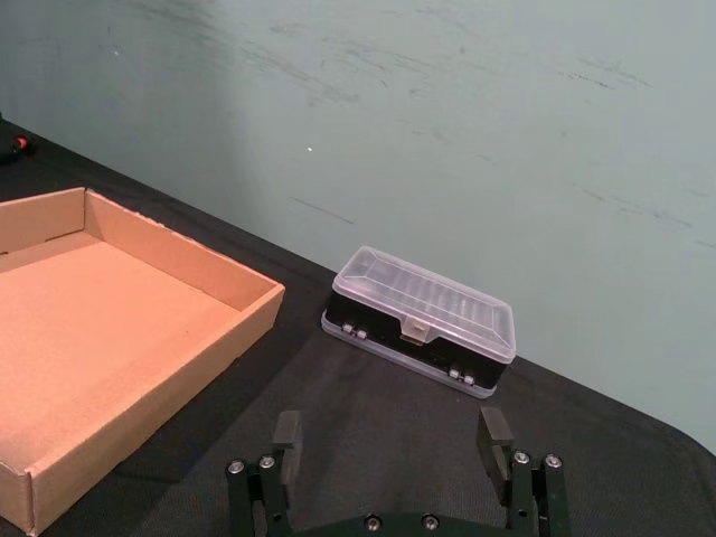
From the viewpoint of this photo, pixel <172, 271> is 0.374 meters away.
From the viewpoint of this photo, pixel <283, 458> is 0.137 meters away.
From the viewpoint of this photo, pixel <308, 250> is 0.793 meters away.
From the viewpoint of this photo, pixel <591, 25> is 0.538 meters away.
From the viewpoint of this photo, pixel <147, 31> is 0.747 meters away.
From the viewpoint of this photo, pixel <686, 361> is 0.637 meters away.
